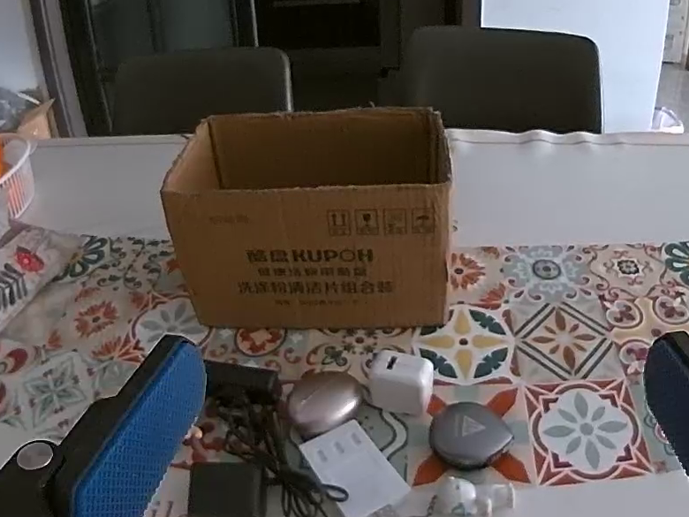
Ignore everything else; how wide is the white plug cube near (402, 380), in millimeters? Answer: 48 mm
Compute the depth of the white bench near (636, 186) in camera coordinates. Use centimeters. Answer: 69.2 cm
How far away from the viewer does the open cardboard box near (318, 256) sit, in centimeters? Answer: 42.8 cm
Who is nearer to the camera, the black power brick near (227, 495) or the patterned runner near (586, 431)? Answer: the black power brick
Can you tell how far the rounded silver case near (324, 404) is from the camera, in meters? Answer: 0.372 m
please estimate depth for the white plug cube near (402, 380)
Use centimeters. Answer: 37.6 cm
